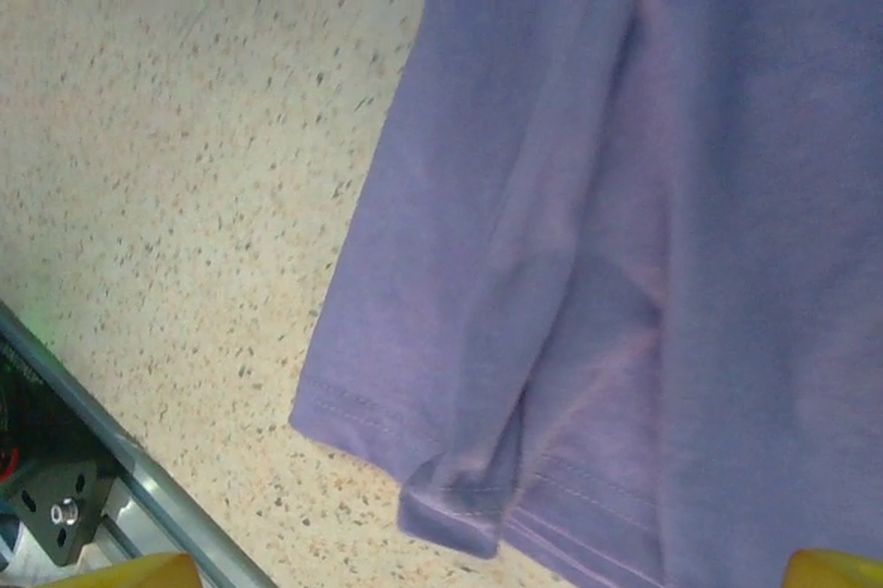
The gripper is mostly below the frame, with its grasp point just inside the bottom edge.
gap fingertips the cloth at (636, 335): 9.9 centimetres
